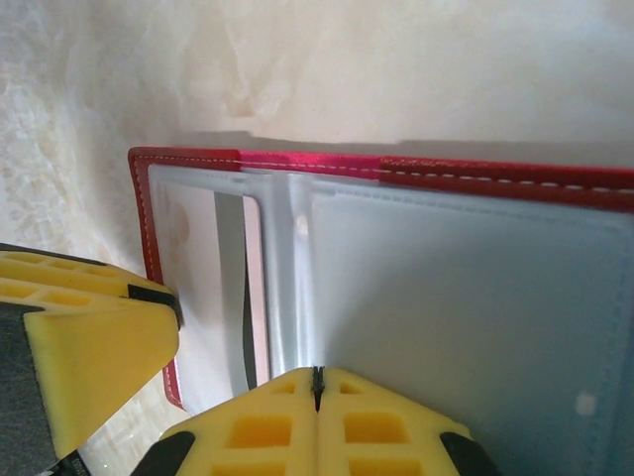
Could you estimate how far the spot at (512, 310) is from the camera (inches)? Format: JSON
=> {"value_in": 2.4}
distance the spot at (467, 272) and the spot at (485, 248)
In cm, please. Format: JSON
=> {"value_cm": 0.5}
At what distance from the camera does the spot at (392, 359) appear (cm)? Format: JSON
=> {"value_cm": 7.8}
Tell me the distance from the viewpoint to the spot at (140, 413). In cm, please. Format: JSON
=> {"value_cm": 22.2}
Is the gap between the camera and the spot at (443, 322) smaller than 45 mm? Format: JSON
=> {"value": false}
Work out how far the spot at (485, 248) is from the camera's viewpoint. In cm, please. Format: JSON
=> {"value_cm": 6.3}
